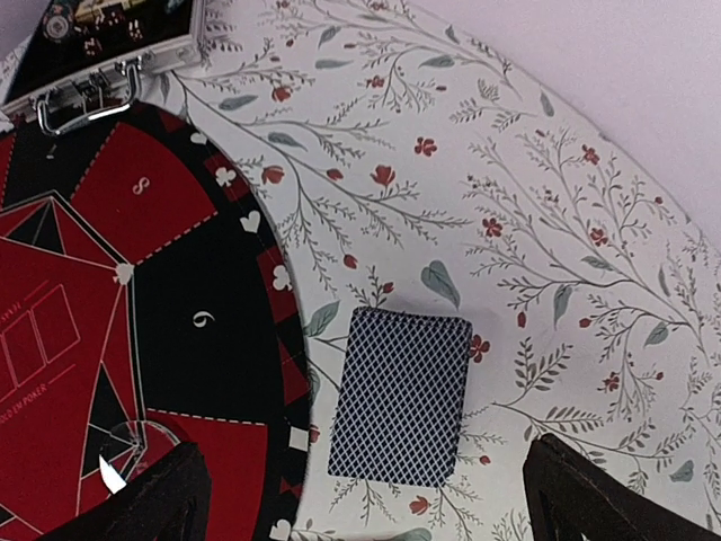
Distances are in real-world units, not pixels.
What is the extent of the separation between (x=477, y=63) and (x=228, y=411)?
32.7cm

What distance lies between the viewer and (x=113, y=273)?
219 mm

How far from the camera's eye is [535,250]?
242mm

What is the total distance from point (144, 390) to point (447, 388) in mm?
176

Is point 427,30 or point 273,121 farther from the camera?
point 427,30

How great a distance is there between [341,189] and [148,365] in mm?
166

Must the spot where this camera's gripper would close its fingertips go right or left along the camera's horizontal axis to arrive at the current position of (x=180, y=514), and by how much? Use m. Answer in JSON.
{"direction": "left", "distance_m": 0.045}

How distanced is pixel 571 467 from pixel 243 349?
0.183 meters

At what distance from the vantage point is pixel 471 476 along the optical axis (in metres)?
0.197

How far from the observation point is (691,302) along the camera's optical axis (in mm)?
239

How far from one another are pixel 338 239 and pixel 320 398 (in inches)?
3.76

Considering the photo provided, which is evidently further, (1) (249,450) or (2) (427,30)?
(2) (427,30)

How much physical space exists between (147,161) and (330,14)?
0.211m

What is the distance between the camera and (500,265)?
0.237 m

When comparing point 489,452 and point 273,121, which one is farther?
point 273,121

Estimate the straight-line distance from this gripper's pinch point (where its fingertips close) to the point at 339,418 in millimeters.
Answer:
92

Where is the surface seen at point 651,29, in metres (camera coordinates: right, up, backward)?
(0.206, 0.170, -0.182)

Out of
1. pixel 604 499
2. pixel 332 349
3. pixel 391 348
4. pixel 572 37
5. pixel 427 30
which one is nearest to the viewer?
pixel 604 499

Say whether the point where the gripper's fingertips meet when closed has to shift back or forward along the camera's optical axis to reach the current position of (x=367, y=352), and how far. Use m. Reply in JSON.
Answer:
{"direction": "forward", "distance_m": 0.097}

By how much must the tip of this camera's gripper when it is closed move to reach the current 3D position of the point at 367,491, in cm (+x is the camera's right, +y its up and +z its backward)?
(0.2, -7.4, -9.9)

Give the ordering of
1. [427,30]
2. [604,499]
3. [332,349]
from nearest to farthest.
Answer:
[604,499] < [332,349] < [427,30]

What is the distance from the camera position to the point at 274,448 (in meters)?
0.195

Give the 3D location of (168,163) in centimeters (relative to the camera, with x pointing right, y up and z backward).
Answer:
(-13.8, 7.4, -24.4)

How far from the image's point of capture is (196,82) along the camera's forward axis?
0.270 m

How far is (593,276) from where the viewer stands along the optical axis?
0.786 feet

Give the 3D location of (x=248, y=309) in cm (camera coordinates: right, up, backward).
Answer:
(-6.6, -2.4, -21.8)

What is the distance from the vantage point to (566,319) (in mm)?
229
